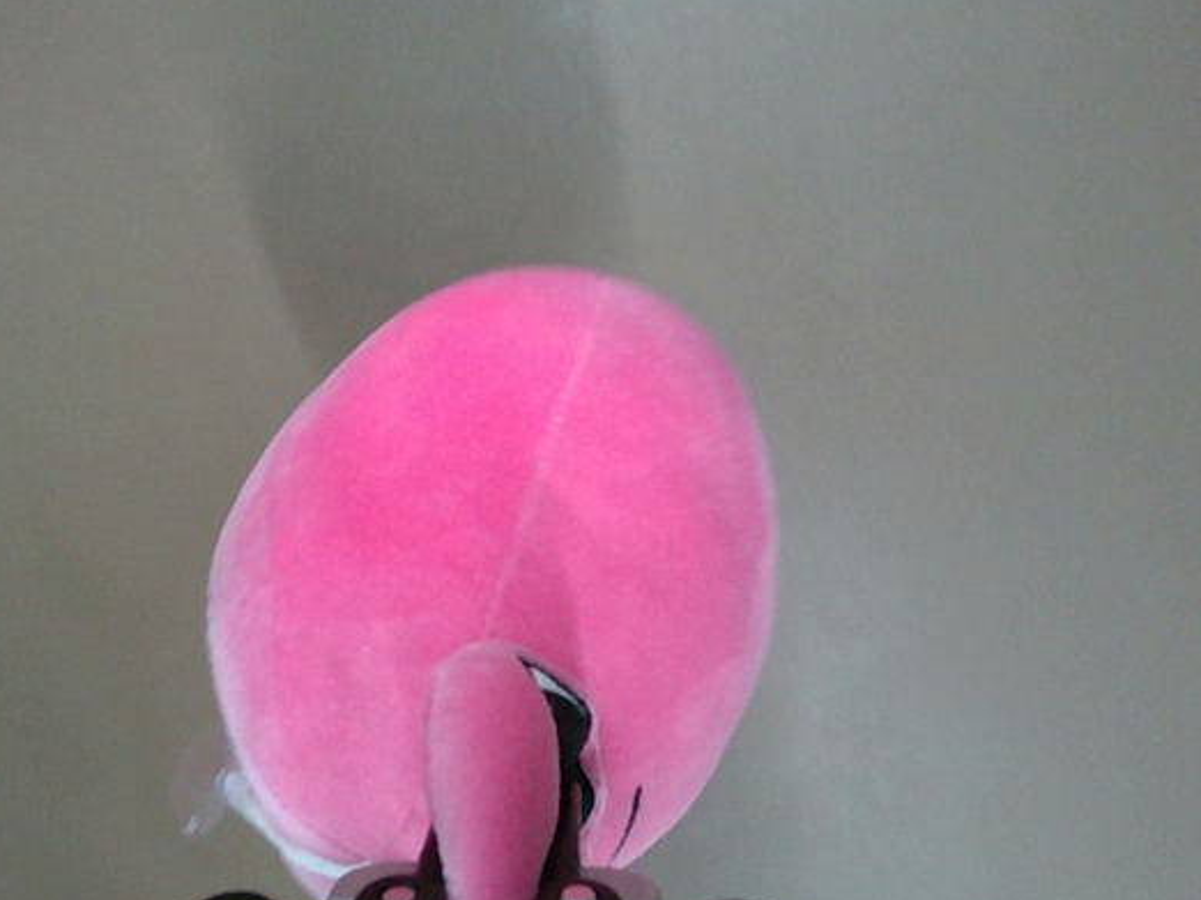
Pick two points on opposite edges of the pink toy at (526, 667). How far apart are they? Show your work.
Physical size ~ 12.7 cm
Edge pixels: (246, 486), (704, 782)
Size in the image = sqrt((704 - 246)**2 + (782 - 486)**2) = 545 px
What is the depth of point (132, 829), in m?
0.556
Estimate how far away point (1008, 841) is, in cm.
49.0
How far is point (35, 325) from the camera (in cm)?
44.9
